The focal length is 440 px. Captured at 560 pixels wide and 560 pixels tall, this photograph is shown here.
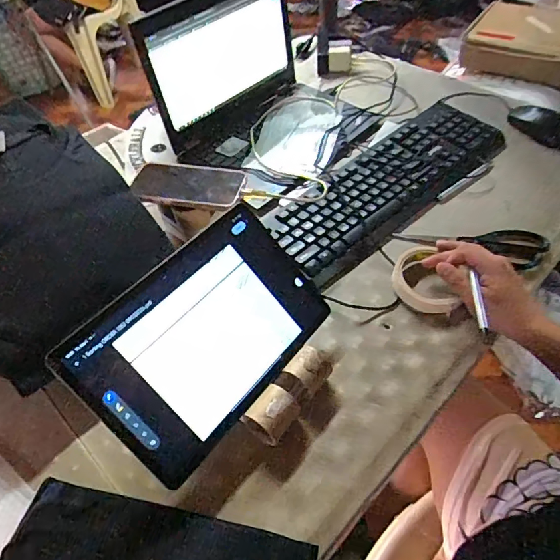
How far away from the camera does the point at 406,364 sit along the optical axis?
0.506m

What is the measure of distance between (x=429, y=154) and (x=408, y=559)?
62.0cm

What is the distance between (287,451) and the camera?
1.478 ft

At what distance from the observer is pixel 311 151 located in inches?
29.90

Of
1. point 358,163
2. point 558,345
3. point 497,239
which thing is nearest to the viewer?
point 558,345

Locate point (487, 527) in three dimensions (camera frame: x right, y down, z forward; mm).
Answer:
(260, 310, 555)

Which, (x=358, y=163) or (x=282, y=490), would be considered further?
(x=358, y=163)

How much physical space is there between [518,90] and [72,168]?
0.939 m

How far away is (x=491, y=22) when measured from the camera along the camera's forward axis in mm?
1003

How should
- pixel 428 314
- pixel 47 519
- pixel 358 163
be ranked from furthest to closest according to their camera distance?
pixel 358 163 → pixel 428 314 → pixel 47 519

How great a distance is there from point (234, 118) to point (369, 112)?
0.829 feet

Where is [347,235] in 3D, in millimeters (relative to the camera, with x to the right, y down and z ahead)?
(94, -63, 621)

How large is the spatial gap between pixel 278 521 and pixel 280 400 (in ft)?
0.352

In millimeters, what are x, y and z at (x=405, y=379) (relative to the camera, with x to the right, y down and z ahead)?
(140, 111, 494)

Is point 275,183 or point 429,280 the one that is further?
point 275,183

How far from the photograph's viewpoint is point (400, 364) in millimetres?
505

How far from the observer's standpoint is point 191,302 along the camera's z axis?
0.474 meters

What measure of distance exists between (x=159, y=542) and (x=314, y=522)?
0.461 ft

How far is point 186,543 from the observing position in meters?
0.400

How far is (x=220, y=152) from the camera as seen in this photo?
807mm

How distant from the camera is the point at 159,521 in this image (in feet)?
1.345

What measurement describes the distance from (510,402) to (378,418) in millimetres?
966

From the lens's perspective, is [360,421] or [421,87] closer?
[360,421]
